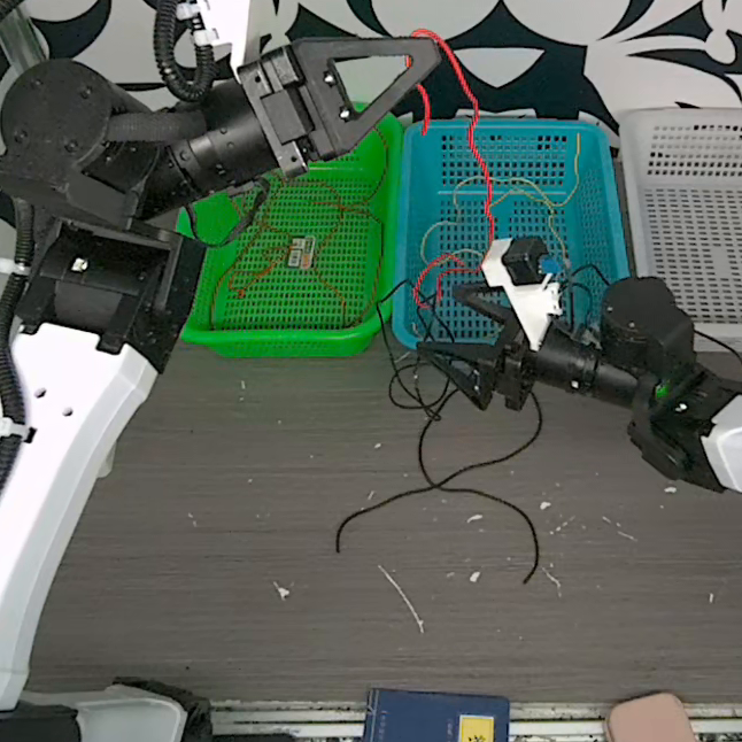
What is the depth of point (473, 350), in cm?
72.2
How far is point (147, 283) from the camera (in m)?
0.476
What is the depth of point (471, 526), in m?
0.908
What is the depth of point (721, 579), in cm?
86.6
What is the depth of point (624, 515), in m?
0.915
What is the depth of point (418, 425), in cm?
98.0
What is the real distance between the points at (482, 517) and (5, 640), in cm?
56.0
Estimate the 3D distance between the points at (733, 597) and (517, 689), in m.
0.233
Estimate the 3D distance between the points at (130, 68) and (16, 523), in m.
0.859
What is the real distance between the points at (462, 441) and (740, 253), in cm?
45.3
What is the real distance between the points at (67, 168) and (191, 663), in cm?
59.8
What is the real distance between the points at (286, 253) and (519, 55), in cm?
40.3
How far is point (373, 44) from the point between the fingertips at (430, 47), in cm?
3.3
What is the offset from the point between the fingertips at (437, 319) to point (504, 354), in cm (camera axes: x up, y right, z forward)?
-2.3, 5.8, -6.9
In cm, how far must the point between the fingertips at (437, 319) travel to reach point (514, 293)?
10.9
